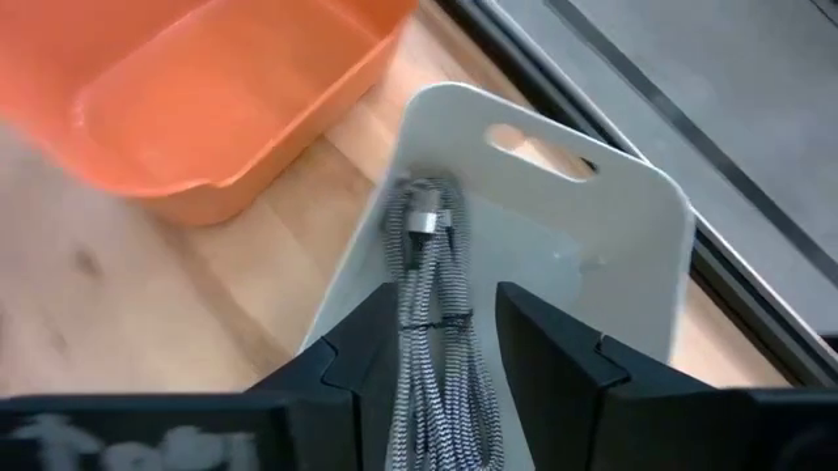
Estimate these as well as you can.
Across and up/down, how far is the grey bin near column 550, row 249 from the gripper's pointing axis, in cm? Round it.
right 7 centimeters; down 4 centimeters

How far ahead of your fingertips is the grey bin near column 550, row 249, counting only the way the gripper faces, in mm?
141 millimeters

